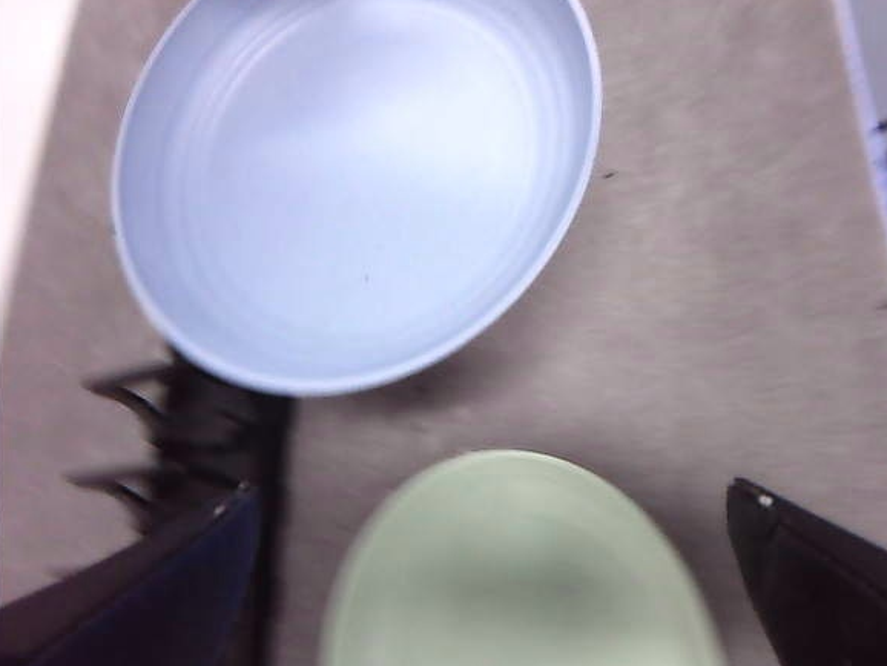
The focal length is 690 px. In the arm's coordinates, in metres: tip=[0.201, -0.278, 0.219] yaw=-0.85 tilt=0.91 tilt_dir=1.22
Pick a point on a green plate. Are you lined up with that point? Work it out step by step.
Green plate: pixel (522, 600)
Where the gripper would land if lowered straight down: (755, 593)
Offset right in the image ≈ -0.109 m
Offset up in the image ≈ 0.002 m
Image right, in the arm's axes = (cos(yaw), sin(yaw)) = (cos(-0.85), sin(-0.85)) = (0.660, -0.751)
Image up, in the arm's axes = (-sin(yaw), cos(yaw)) = (0.751, 0.660)
Move = offset right × image right + offset up × image up = -0.109 × (0.660, -0.751) + 0.002 × (0.751, 0.660) = (-0.070, 0.083) m
Goal = tip + move = (0.201, -0.278) + (-0.070, 0.083) = (0.131, -0.195) m
Distance to move = √((-0.070)² + 0.083²) = 0.109 m
Lined up (within 0.02 m)? 0.109 ≥ 0.02, so no
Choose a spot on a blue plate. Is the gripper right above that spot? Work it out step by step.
Blue plate: pixel (353, 181)
Where the gripper would land if lowered straight down: (755, 593)
Offset right in the image ≈ -0.115 m
Offset up in the image ≈ 0.170 m
Image right, in the arm's axes = (cos(yaw), sin(yaw)) = (cos(-0.85), sin(-0.85)) = (0.660, -0.751)
Image up, in the arm's axes = (-sin(yaw), cos(yaw)) = (0.751, 0.660)
Move = offset right × image right + offset up × image up = -0.115 × (0.660, -0.751) + 0.170 × (0.751, 0.660) = (0.052, 0.199) m
Goal = tip + move = (0.201, -0.278) + (0.052, 0.199) = (0.253, -0.079) m
Distance to move = √(0.052² + 0.199²) = 0.206 m
Lined up (within 0.02 m)? 0.206 ≥ 0.02, so no
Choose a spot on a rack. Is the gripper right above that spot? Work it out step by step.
Rack: pixel (192, 439)
Where the gripper would land if lowered straight down: (755, 593)
Offset right in the image ≈ -0.325 m
Offset up in the image ≈ 0.109 m
Image right, in the arm's axes = (cos(yaw), sin(yaw)) = (cos(-0.85), sin(-0.85)) = (0.660, -0.751)
Image up, in the arm's axes = (-sin(yaw), cos(yaw)) = (0.751, 0.660)
Move = offset right × image right + offset up × image up = -0.325 × (0.660, -0.751) + 0.109 × (0.751, 0.660) = (-0.133, 0.316) m
Goal = tip + move = (0.201, -0.278) + (-0.133, 0.316) = (0.068, 0.038) m
Distance to move = √((-0.133)² + 0.316²) = 0.343 m
Lined up (within 0.02 m)? 0.343 ≥ 0.02, so no
